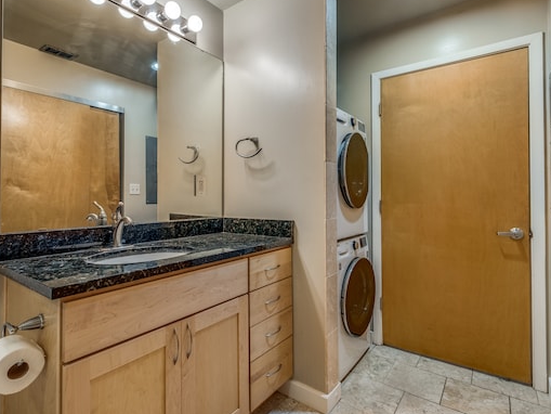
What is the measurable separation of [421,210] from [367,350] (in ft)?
3.68

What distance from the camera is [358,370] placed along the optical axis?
213 cm

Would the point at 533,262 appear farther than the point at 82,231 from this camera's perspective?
Yes

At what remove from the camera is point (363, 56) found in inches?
97.4

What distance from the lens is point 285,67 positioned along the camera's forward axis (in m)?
1.81

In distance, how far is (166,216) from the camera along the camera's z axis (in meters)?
1.86

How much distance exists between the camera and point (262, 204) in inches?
76.2

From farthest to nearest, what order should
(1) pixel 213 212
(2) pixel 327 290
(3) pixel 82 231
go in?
(1) pixel 213 212 → (2) pixel 327 290 → (3) pixel 82 231

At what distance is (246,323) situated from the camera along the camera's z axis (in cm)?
149

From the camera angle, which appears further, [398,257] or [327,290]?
[398,257]

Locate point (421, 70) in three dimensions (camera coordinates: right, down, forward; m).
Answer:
(1.06, -0.99, 2.22)

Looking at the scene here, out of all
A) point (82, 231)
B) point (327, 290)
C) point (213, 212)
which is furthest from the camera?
point (213, 212)

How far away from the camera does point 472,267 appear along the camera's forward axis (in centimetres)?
210

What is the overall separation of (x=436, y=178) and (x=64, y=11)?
7.84ft

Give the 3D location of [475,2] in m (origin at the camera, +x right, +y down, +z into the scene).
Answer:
(1.34, -1.37, 2.04)

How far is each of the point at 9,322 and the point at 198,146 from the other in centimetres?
131

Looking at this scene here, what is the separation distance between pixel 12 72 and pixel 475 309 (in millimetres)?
2850

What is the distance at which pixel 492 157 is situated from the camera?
2006 millimetres

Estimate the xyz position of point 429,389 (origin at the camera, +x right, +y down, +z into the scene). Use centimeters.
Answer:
(93, 110, 192)

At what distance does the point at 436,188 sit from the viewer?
220cm

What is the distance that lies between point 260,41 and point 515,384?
2672mm

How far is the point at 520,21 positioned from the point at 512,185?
1033 mm

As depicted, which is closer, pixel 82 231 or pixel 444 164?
pixel 82 231
